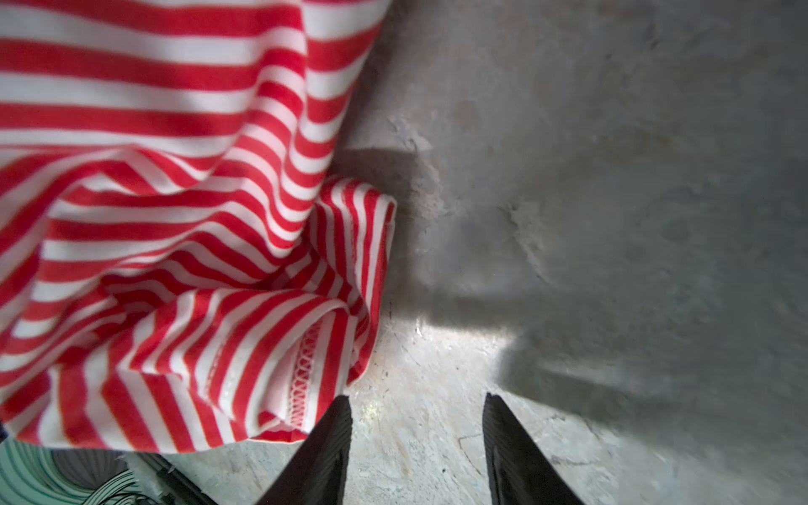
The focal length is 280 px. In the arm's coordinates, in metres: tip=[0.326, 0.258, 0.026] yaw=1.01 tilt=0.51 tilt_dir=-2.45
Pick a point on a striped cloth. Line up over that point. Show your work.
Striped cloth: pixel (195, 261)
Going straight down, the gripper lands at: (435, 369)
Error right in the picture ~ -0.080 m
Error up in the picture ~ 0.042 m
Picture right, in the arm's axes = (cos(yaw), sin(yaw)) = (cos(1.01), sin(1.01)) = (0.532, 0.847)
Picture up, in the arm's axes = (-sin(yaw), cos(yaw)) = (-0.847, 0.532)
Move = error right * picture right + error up * picture up = -0.080 * (0.532, 0.847) + 0.042 * (-0.847, 0.532) = (-0.078, -0.045) m
Target = tip + move = (0.326, 0.258) + (-0.078, -0.045) = (0.248, 0.213) m
Distance to move = sqrt((-0.078)**2 + (-0.045)**2) = 0.090 m
Lined up already (within 0.02 m)? 0.090 >= 0.02, so no
